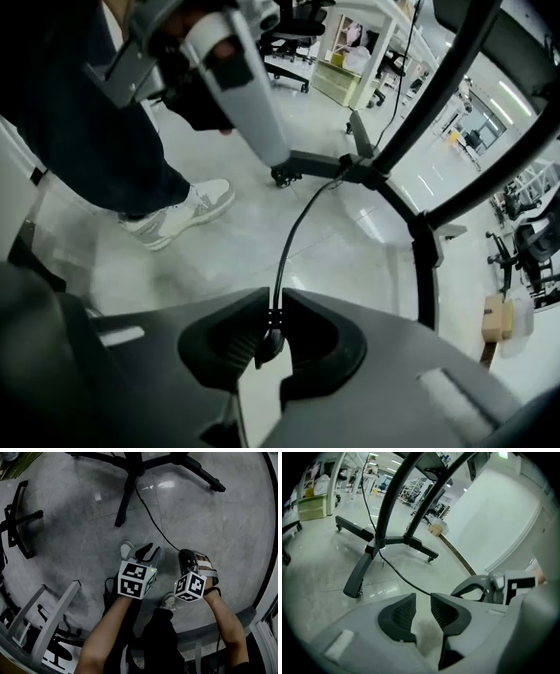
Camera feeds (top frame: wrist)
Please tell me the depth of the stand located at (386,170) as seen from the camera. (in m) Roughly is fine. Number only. 0.30
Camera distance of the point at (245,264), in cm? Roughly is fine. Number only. 30
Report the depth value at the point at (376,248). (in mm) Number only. 371
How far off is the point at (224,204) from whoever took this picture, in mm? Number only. 317
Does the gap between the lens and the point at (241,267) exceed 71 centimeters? no
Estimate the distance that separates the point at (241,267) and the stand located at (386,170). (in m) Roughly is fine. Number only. 0.41
